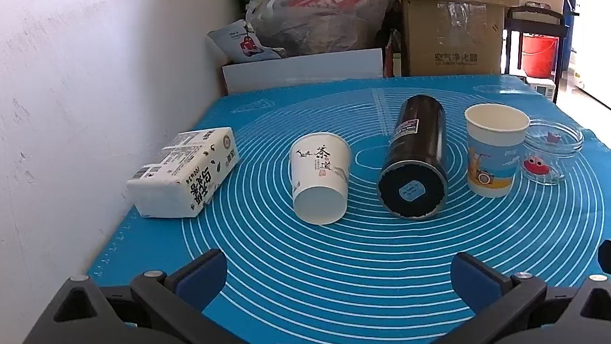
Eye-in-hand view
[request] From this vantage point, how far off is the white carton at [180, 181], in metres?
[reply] 0.327 metres
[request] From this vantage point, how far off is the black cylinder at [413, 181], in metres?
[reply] 0.309 metres
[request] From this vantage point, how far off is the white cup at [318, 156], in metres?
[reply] 0.335 metres
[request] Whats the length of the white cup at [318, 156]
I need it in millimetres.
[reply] 95 millimetres
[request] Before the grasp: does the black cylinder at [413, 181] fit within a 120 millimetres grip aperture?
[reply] Yep
